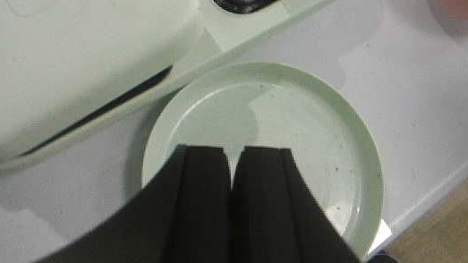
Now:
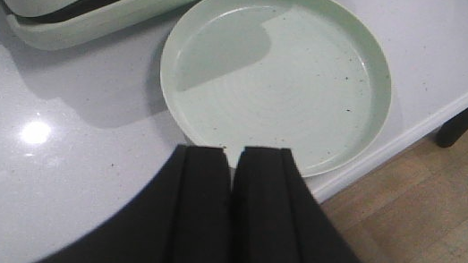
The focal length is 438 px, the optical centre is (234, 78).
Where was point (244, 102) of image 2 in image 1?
hidden
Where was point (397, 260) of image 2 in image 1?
hidden
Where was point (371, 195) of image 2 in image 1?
hidden
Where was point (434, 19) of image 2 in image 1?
[424, 89]
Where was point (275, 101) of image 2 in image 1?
hidden
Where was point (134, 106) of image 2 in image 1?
hidden
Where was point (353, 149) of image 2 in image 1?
hidden
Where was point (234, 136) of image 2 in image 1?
hidden
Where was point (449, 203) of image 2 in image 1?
hidden
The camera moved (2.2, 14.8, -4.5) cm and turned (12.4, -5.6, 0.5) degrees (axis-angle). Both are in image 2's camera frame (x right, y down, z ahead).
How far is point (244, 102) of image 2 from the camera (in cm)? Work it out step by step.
Same point in image 1: hidden, so can't triangulate
Estimated depth ~ 34.9 cm
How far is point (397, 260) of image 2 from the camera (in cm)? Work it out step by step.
Same point in image 1: hidden, so can't triangulate
Estimated depth ~ 103.6 cm
